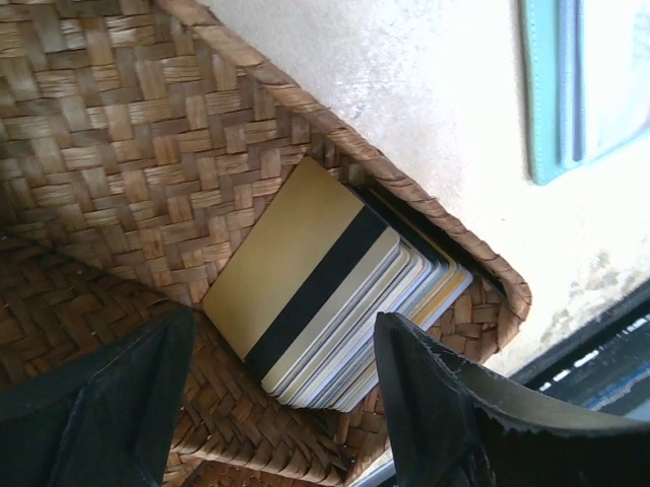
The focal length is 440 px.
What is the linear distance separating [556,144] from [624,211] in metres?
0.087

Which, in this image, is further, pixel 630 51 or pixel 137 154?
pixel 630 51

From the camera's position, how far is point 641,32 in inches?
7.51

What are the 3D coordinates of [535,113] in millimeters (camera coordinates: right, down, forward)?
(95, -59, 201)

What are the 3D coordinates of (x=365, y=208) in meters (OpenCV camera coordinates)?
(0.015, -0.013, 0.167)

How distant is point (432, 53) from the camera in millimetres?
178

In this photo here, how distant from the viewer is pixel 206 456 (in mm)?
143

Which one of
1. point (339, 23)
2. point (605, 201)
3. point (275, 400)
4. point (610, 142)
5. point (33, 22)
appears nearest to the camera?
point (33, 22)

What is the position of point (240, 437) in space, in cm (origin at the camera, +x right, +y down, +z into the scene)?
(-3.1, 7.1, 15.9)

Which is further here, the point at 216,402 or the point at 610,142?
the point at 610,142

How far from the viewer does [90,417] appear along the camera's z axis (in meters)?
0.075

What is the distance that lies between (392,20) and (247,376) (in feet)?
0.514

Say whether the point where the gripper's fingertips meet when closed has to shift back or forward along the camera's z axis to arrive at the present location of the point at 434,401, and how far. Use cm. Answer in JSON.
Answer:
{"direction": "back", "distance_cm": 6.1}

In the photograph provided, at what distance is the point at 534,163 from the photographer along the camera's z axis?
0.218 meters

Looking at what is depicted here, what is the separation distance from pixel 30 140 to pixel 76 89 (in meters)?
0.025

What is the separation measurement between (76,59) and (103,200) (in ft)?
0.169

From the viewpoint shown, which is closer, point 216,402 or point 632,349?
point 216,402

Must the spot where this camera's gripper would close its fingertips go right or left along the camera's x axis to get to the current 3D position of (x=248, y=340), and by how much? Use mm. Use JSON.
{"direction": "left", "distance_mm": 19}

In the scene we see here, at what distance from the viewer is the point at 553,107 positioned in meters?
0.203

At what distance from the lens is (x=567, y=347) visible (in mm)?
326

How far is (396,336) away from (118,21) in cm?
13.2

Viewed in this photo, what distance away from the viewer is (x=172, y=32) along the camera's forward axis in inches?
5.73

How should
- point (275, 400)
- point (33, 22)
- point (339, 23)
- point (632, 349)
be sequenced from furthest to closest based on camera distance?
point (632, 349) > point (275, 400) > point (339, 23) > point (33, 22)

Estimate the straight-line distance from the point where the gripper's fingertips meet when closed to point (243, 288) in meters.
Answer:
0.050

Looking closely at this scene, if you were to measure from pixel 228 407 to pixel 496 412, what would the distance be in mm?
125

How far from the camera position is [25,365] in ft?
0.401

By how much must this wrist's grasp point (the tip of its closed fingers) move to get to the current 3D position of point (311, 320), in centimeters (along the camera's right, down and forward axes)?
(0.8, 0.6, 2.8)
